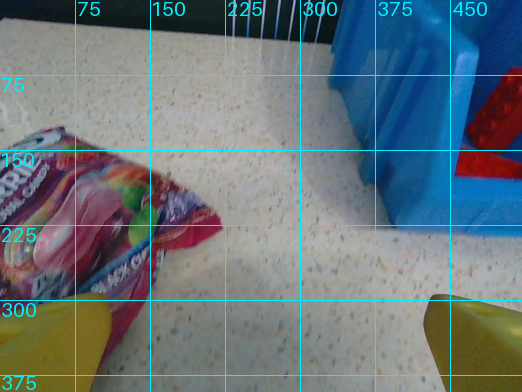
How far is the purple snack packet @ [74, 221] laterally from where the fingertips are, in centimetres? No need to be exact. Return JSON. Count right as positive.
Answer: {"right_cm": -9}
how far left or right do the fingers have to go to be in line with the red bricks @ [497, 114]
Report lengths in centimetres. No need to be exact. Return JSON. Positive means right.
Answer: {"right_cm": 18}
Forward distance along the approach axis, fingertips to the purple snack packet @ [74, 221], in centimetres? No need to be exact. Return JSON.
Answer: {"value_cm": 6}
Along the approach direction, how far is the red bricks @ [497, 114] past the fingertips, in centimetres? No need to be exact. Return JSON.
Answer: {"value_cm": 19}
